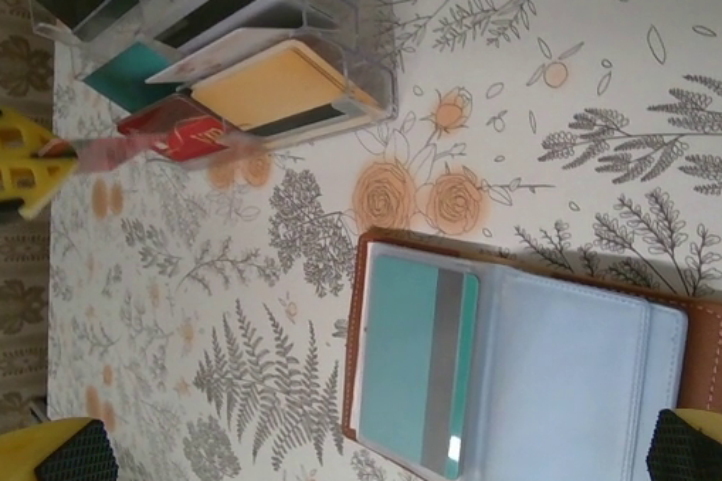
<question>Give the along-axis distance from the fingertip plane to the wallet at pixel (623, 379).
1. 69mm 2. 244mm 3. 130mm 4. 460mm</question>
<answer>1</answer>
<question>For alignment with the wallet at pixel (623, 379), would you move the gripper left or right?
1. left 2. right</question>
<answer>2</answer>
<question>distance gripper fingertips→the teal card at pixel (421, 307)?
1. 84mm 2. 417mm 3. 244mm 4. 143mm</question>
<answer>4</answer>
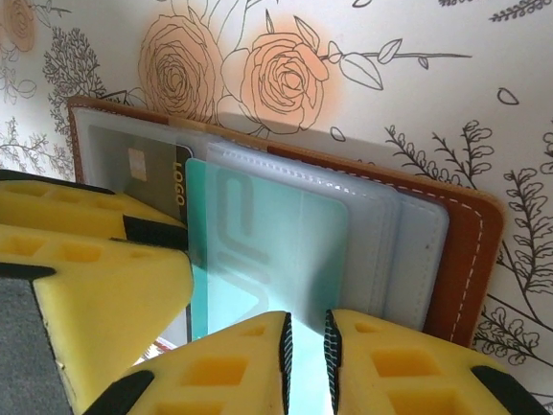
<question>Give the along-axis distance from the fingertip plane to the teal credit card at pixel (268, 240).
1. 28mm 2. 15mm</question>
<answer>2</answer>
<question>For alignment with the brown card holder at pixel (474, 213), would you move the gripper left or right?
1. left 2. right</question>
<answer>2</answer>
